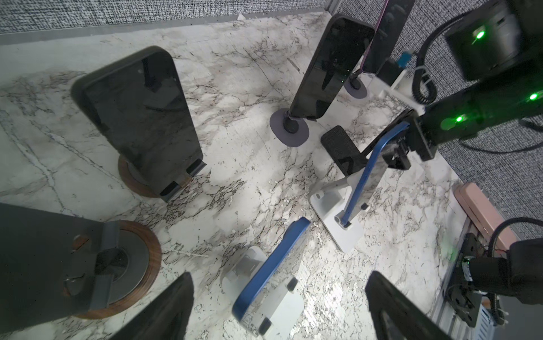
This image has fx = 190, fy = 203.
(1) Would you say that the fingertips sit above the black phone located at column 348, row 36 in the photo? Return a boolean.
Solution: false
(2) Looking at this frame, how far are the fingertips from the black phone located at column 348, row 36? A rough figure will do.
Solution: around 27 centimetres
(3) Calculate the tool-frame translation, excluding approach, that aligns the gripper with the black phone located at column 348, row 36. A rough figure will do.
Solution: right: 9 centimetres; up: 13 centimetres
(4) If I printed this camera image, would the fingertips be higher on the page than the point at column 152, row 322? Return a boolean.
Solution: true
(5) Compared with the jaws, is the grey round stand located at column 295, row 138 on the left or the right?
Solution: right
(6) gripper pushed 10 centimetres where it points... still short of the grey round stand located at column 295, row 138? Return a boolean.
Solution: true
